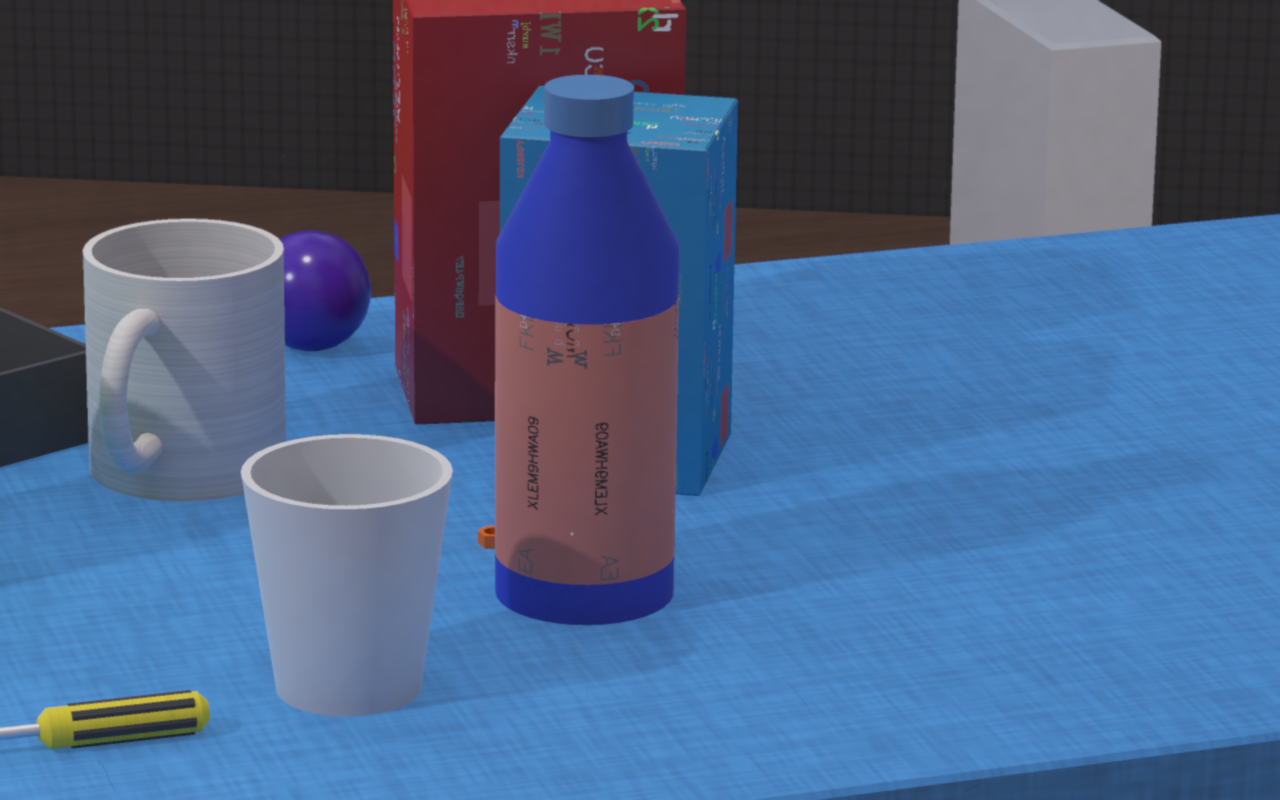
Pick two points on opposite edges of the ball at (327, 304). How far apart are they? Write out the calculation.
Physical span ≈ 4.5 cm
Opposite edges: (324, 233), (329, 348)
Span in pixels = √((329 - 324)² + (348 - 233)²) = 115 px
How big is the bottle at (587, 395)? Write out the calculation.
Physical span ≈ 18.8 cm
Opposite edges: (587, 75), (587, 624)
Span in pixels = 624 - 75 = 549 px
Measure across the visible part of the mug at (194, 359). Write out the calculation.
Physical span ≈ 7.2 cm
Opposite edges: (86, 361), (284, 359)
Span in pixels = √((284 - 86)² + (361 - 359)²) = 198 px
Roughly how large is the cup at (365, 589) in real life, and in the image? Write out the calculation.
Physical span ≈ 9.5 cm
Opposite edges: (341, 435), (384, 711)
Span in pixels = √((384 - 341)² + (711 - 435)²) = 279 px
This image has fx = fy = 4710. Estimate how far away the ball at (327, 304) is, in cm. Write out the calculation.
Depth = focal length × physical span / span in pixels = 4710 × 4.5 / 115 = 184.3 cm
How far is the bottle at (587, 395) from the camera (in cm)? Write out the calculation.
Depth = focal length × physical span / span in pixels = 4710 × 18.8 / 549 = 161.3 cm
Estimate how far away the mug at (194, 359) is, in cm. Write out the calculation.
Depth = focal length × physical span / span in pixels = 4710 × 7.2 / 198 = 171.3 cm
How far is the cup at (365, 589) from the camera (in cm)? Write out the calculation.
Depth = focal length × physical span / span in pixels = 4710 × 9.5 / 279 = 160.4 cm
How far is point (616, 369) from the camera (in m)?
1.58
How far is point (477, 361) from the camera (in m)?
1.79
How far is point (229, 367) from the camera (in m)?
1.70
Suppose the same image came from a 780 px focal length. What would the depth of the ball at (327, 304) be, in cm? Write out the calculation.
Depth = focal length × physical span / span in pixels = 780 × 4.5 / 115 = 30.5 cm
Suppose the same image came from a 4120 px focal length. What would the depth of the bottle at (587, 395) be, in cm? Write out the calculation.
Depth = focal length × physical span / span in pixels = 4120 × 18.8 / 549 = 141.1 cm
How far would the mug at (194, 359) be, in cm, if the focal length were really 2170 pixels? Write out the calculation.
Depth = focal length × physical span / span in pixels = 2170 × 7.2 / 198 = 78.9 cm
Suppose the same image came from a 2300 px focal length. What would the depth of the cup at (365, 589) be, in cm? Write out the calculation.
Depth = focal length × physical span / span in pixels = 2300 × 9.5 / 279 = 78.3 cm
